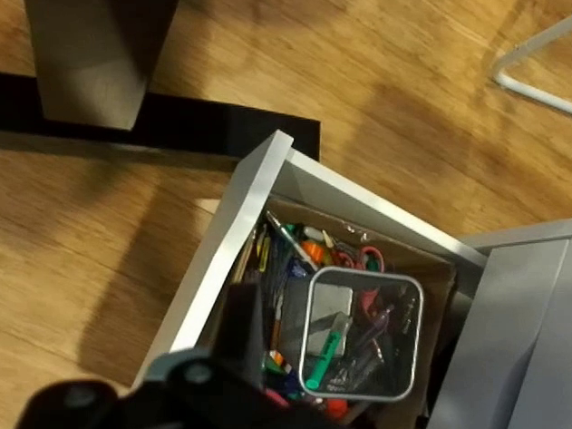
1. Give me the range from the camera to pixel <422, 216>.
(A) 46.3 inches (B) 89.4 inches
(A)
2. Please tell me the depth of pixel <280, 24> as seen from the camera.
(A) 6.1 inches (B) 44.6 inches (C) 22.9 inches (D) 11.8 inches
(B)
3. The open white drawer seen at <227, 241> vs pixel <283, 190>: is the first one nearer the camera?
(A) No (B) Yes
(B)
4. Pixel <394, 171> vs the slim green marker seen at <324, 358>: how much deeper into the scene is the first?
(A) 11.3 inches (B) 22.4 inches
(B)
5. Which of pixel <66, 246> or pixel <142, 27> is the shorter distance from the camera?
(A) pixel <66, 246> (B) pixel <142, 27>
(B)
